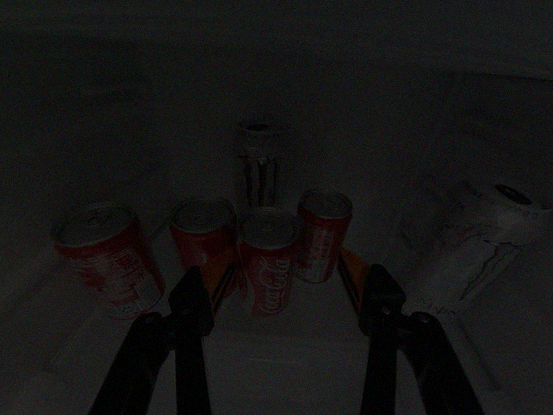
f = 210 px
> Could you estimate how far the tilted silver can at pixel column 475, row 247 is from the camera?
The tilted silver can at pixel column 475, row 247 appears at a camera distance of 151 mm.
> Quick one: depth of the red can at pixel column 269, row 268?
Seen from the camera, the red can at pixel column 269, row 268 lies at a depth of 172 mm.
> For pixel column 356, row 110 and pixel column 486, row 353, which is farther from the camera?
Checking pixel column 356, row 110 against pixel column 486, row 353, the farther from the camera turns out to be pixel column 356, row 110.
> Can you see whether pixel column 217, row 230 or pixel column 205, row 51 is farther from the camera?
Of pixel column 217, row 230 and pixel column 205, row 51, the camera is farther from pixel column 205, row 51.
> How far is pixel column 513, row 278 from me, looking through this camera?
From where the picture was taken, pixel column 513, row 278 is about 172 mm away.
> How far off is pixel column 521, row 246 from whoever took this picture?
The picture puts pixel column 521, row 246 at a depth of 139 mm.
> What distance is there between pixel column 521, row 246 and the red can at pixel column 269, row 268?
The direct distance between pixel column 521, row 246 and the red can at pixel column 269, row 268 works out to 182 mm.
